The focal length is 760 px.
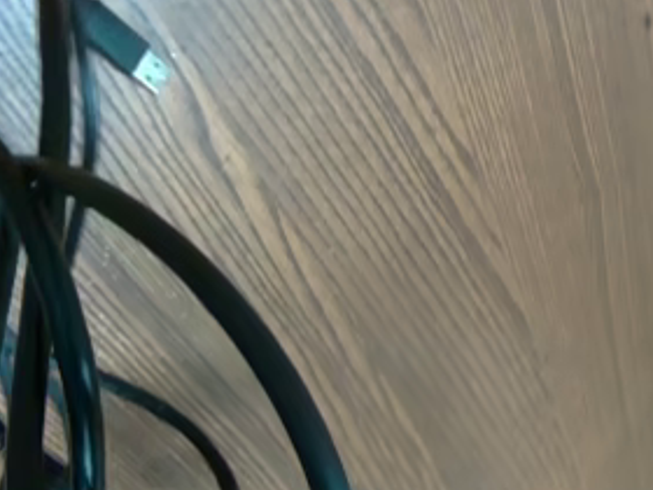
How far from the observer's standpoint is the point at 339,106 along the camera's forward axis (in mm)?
371

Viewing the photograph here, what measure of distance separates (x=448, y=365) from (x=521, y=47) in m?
0.208

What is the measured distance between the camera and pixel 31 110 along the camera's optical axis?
281 mm

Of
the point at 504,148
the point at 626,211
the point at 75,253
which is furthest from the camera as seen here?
the point at 626,211

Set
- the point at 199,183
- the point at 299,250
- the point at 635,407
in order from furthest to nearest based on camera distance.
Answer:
the point at 635,407 > the point at 299,250 > the point at 199,183

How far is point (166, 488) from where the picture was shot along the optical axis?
0.384 m

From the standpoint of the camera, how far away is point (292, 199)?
1.219ft

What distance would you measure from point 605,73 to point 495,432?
27.8cm

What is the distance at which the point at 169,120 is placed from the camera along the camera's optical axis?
1.039 feet

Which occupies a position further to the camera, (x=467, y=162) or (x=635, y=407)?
(x=635, y=407)

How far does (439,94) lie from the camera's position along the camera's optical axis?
1.355 ft

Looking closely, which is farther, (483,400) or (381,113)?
(483,400)

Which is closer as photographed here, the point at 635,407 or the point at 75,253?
the point at 75,253

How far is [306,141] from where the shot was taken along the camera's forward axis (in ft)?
1.196

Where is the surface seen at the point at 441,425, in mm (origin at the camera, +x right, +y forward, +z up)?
(82, 528, -129)

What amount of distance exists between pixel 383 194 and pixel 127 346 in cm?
15.7

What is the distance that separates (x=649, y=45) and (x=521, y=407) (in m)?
0.286

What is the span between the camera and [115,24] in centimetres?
28.9

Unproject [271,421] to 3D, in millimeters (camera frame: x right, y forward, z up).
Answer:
(-30, 417, -98)

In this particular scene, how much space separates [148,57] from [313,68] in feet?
0.269

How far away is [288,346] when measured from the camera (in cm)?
40.4

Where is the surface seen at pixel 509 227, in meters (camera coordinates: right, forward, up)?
(0.121, 0.497, 0.011)

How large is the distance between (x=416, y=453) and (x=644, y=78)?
0.314m
